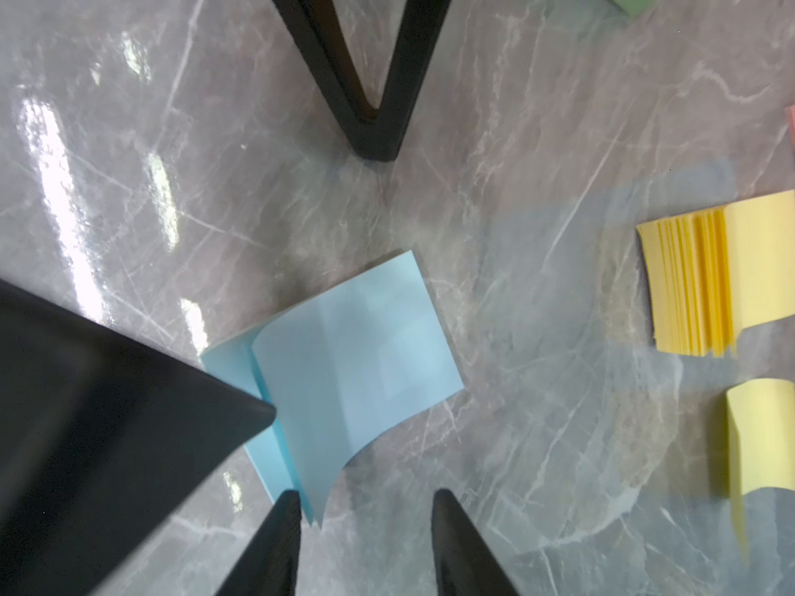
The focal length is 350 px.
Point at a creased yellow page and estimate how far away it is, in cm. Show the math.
Pixel: (761, 221)
Edges: (759, 197), (769, 321)
Span in the image = sqrt((769 - 759)^2 + (321 - 197)^2) = 124 px
Physical span: about 5.1 cm
Depth = focal length * physical span / span in the image = 350 * 5.1 / 124 = 14.4 cm
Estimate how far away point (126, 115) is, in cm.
11.3
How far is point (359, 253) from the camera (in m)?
0.129
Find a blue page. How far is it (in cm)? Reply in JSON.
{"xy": [355, 361], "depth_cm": 12.4}
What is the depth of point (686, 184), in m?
0.154
